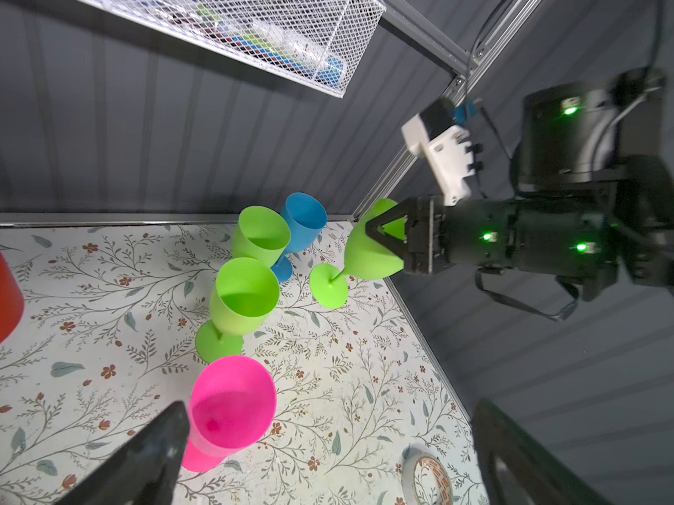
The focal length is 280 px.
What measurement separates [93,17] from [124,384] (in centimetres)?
41.9

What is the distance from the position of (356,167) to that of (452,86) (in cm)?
27.6

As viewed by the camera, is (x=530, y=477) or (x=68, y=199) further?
(x=68, y=199)

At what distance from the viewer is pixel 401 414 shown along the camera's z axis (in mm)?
566

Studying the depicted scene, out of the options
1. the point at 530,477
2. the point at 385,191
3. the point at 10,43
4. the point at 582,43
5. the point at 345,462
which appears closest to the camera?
the point at 530,477

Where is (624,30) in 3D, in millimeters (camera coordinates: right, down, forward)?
(466, -337, 477)

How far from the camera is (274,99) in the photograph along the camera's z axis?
499mm

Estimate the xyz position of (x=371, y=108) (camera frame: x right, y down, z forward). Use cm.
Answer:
(7.4, -29.0, 61.9)

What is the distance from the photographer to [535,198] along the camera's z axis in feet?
0.731

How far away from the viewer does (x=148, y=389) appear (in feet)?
1.255

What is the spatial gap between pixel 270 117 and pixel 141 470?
21.15 inches

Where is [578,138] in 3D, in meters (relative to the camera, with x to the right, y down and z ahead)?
(0.152, -0.067, 0.184)

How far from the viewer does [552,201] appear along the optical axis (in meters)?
0.214

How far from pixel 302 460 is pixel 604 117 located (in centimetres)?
49.8

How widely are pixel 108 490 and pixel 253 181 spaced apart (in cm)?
61.2

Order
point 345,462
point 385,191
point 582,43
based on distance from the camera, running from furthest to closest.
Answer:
1. point 385,191
2. point 582,43
3. point 345,462

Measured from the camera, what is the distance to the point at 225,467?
1.241ft

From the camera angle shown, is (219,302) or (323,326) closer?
(219,302)

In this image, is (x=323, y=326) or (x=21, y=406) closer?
(x=21, y=406)

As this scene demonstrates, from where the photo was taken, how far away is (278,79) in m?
0.475

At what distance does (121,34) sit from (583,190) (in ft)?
1.629

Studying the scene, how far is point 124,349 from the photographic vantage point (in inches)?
15.51

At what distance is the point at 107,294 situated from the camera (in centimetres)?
42.1
